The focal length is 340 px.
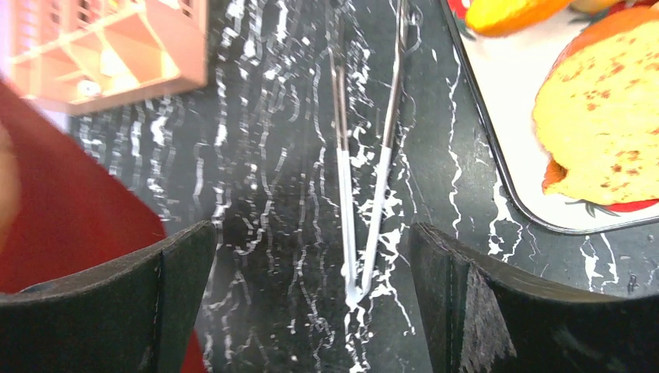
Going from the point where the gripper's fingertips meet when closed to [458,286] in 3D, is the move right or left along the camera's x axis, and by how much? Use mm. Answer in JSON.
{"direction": "right", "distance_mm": 45}

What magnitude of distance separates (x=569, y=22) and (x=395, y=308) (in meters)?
0.271

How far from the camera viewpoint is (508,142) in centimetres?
26.2

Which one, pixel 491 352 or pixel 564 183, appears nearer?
pixel 491 352

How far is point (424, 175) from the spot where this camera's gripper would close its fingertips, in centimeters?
18.5

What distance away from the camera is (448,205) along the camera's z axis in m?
0.295

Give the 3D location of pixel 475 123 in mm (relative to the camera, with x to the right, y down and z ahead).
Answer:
(124, -57, 287)

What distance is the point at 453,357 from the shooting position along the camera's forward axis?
0.327 feet

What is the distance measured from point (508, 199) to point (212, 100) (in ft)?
1.175

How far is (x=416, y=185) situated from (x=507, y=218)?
3.10 inches

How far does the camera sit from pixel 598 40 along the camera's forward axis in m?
0.196

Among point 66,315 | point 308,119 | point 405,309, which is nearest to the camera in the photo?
point 66,315

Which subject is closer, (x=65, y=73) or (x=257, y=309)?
(x=257, y=309)

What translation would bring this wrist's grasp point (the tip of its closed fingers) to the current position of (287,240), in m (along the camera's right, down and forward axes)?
(-0.039, 0.039, 0.224)

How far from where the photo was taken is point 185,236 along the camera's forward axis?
0.121 metres

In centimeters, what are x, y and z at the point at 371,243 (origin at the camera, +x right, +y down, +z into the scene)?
(3.9, 5.1, 32.0)

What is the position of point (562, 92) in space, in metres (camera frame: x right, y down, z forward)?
(0.148, -0.062, 0.212)

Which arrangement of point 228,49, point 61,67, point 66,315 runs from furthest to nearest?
point 61,67
point 228,49
point 66,315

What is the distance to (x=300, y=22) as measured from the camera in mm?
372

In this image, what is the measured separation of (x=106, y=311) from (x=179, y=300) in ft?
0.130

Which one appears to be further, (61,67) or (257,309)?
(61,67)

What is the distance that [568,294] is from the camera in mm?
68

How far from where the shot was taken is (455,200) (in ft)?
0.960

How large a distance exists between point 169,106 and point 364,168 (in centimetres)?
31.0

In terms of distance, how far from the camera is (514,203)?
27.1 cm

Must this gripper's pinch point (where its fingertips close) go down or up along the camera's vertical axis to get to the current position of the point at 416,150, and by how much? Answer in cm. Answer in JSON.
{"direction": "up", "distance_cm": 5.3}

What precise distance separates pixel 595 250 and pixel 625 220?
0.031m
